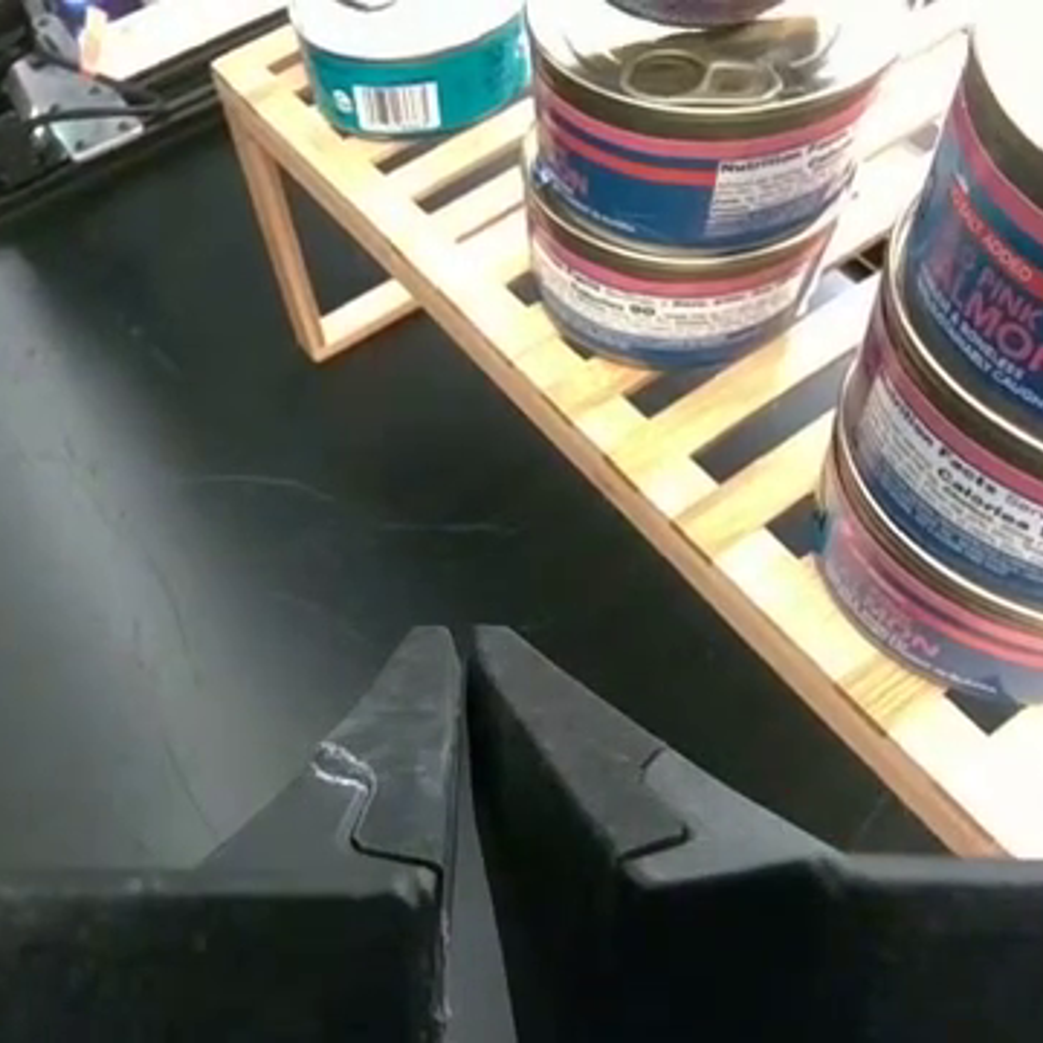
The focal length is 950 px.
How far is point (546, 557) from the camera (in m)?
0.427
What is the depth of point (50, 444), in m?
0.506
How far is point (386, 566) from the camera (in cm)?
43.7
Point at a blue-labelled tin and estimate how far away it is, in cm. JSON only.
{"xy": [412, 59], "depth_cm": 30.5}
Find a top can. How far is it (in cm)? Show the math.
Location: (760, 68)
Edge pixels: (543, 60), (893, 60)
Size in pixels = 893 - 543 = 350 px
Physical size ≈ 7.2 cm
Distance = focal length · physical size / size in pixels = 950 · 7.2 / 350 = 19.5 cm
